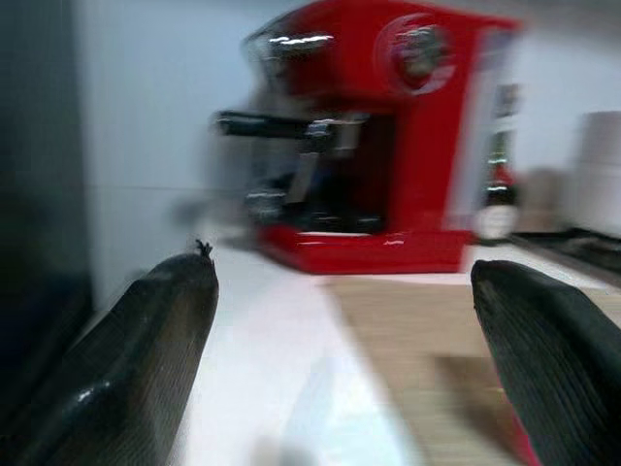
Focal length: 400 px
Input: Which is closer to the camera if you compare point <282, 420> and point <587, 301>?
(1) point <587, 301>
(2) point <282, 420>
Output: (1) point <587, 301>
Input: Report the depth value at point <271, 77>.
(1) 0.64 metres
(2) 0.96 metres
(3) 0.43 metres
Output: (3) 0.43 metres
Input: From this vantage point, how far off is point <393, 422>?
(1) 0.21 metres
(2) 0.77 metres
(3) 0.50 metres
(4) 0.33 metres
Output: (1) 0.21 metres
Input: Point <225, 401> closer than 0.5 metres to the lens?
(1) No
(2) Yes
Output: (2) Yes
